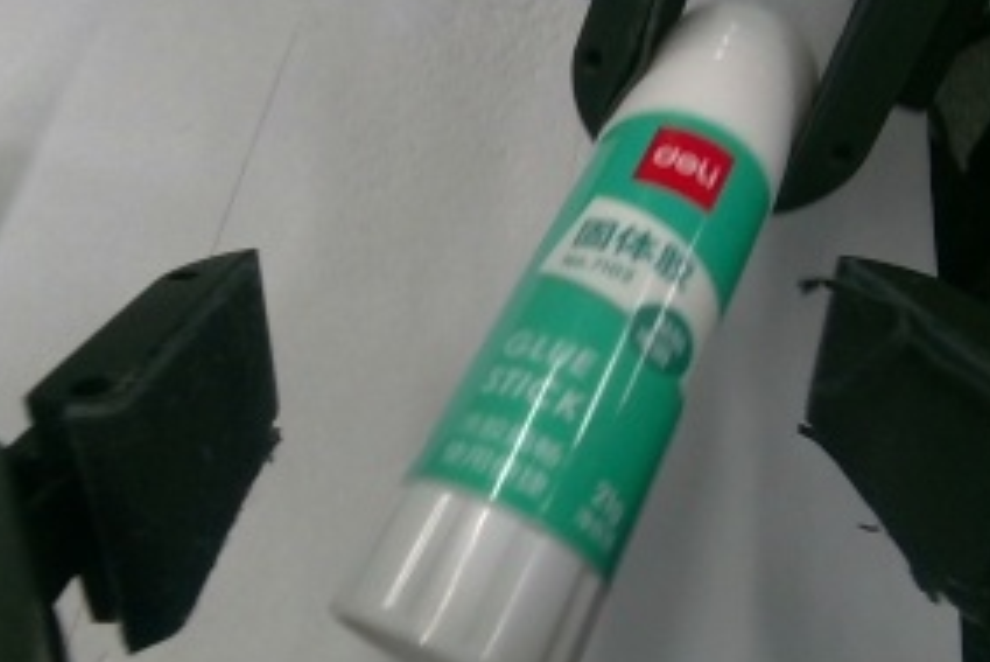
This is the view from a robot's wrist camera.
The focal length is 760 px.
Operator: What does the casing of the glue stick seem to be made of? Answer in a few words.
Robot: Smooth, shiny plastic
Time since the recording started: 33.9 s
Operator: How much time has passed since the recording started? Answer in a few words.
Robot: 33.9 seconds
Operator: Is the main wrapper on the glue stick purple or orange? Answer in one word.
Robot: Green
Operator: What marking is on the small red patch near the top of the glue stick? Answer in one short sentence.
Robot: The red patch has the word "deli" on it in white letters.
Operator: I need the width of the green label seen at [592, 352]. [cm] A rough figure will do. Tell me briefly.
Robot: It's about 2 cm across.
